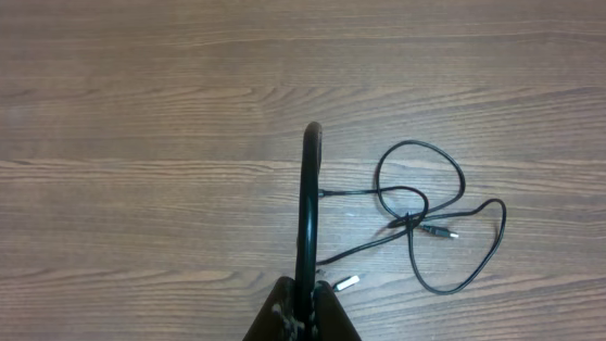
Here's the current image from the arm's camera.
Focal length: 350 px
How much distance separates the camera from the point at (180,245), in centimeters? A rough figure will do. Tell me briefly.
Looking through the camera, the point at (180,245) is about 51 centimeters away.
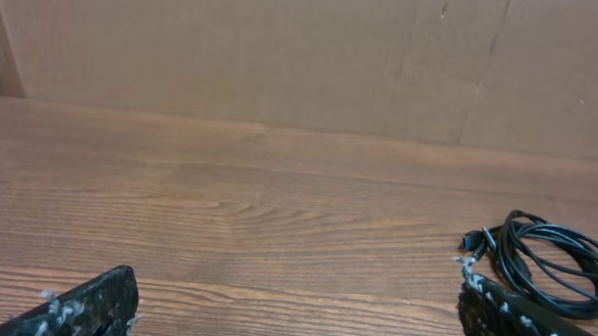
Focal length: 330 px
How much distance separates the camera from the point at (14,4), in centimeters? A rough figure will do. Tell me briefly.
Looking through the camera, the point at (14,4) is about 55 centimeters away.
